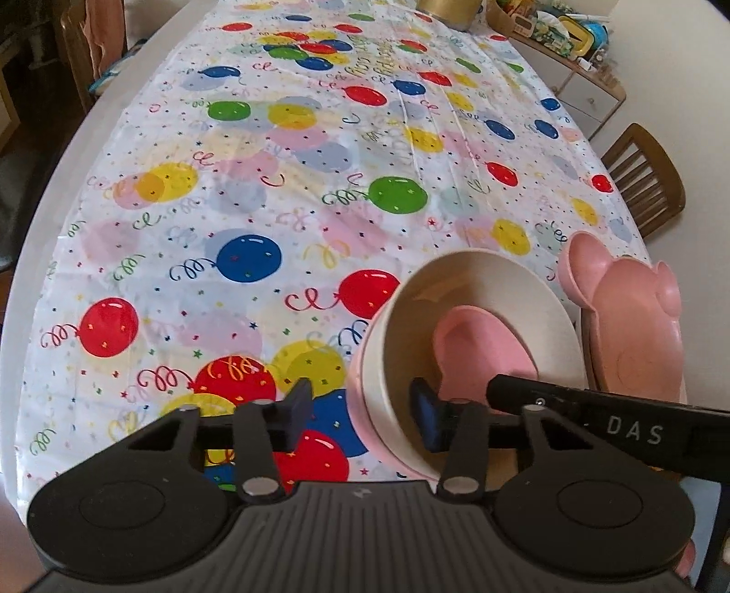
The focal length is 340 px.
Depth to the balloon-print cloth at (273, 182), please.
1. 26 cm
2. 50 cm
1
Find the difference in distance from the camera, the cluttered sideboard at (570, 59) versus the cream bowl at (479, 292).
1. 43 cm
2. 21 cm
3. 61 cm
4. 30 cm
3
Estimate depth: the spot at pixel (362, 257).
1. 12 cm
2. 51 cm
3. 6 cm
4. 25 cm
4
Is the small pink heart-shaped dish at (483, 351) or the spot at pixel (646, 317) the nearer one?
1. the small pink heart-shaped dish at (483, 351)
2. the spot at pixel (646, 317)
1
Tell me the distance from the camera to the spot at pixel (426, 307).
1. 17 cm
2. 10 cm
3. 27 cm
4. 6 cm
1
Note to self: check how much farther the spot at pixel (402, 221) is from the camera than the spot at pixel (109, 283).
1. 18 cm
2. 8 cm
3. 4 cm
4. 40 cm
2
